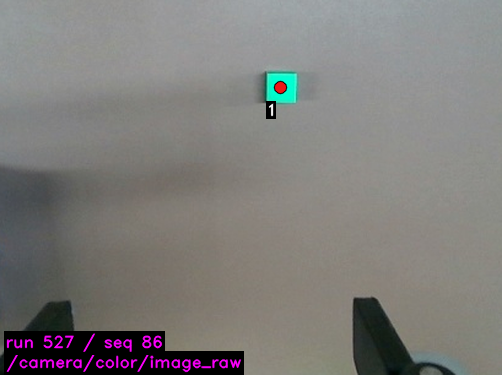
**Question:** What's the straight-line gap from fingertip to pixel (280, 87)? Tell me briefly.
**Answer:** approx 42 cm

